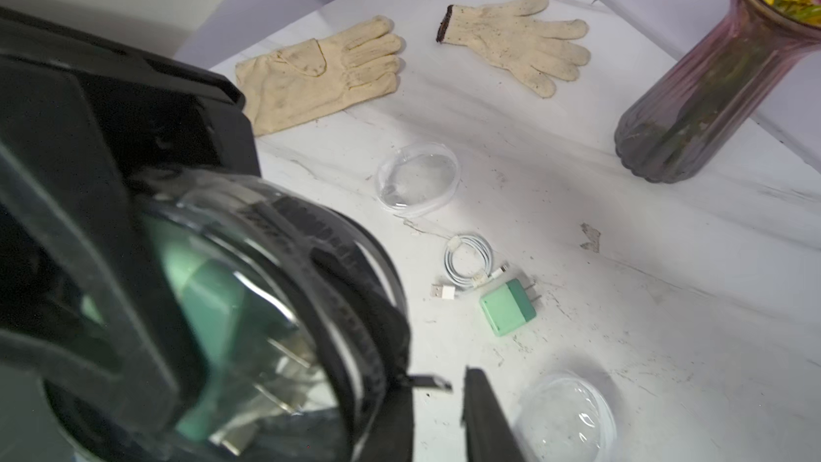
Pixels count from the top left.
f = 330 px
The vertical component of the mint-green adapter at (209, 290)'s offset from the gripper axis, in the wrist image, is 4 centimetres up.
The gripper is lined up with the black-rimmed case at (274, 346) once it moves 4 centimetres to the left and 3 centimetres up.
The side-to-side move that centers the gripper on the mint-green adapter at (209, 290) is 5 centimetres to the left.
